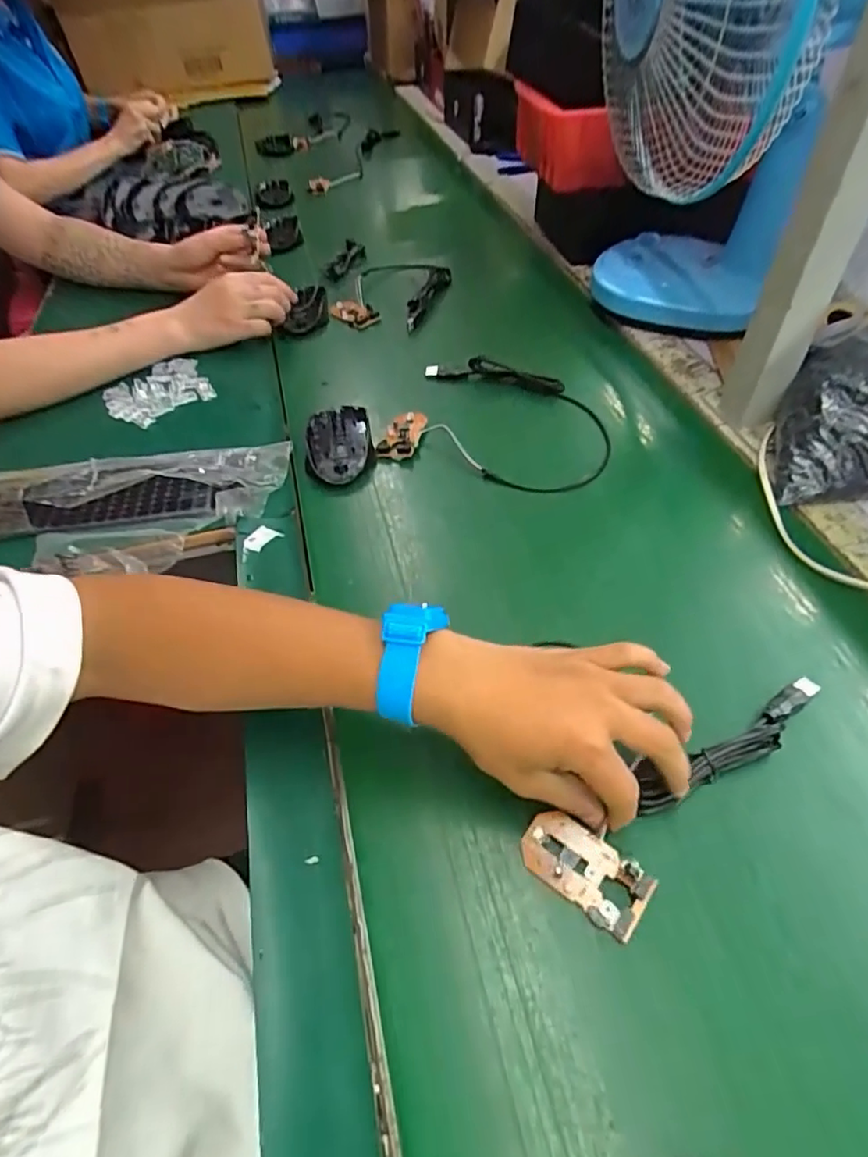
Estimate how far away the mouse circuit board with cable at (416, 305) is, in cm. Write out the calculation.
Endpoints: (330, 315), (450, 270)
Physical size: about 16.9 cm
Size in pixels = sqrt((450 - 330)^2 + (315 - 270)^2) = 128 px
Focal length: about 600 px
Depth = focal length * physical size / size in pixels = 600 * 16.9 / 128 = 79.2 cm
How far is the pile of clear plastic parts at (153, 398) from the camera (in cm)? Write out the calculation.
Endpoints: (111, 417), (205, 376)
Physical size: about 11.1 cm
Size in pixels = sqrt((205 - 111)^2 + (417 - 376)^2) = 103 px
Depth = focal length * physical size / size in pixels = 600 * 11.1 / 103 = 64.7 cm
